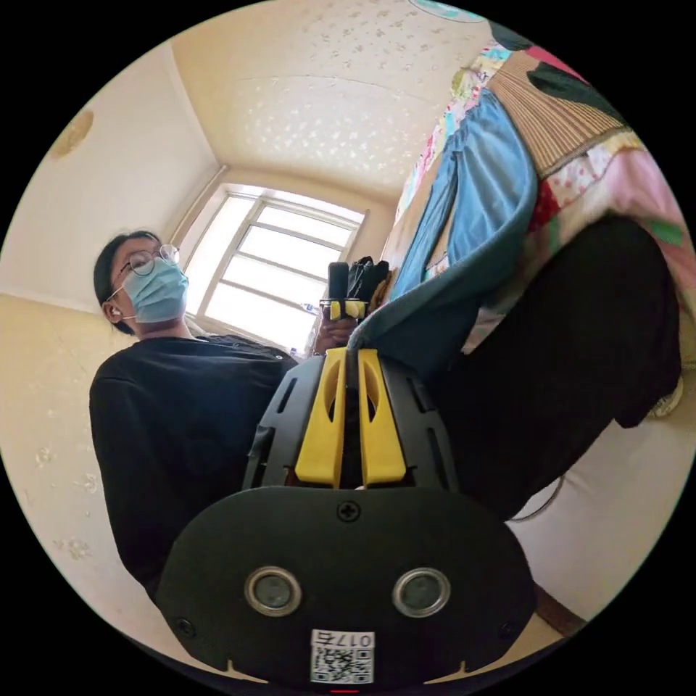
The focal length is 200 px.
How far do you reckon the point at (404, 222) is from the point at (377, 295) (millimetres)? 535
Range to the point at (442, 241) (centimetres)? 42.0
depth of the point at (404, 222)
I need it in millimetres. 1013
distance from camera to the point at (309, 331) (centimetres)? 210.2
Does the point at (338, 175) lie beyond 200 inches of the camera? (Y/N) N
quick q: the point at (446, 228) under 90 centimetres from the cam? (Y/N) Y
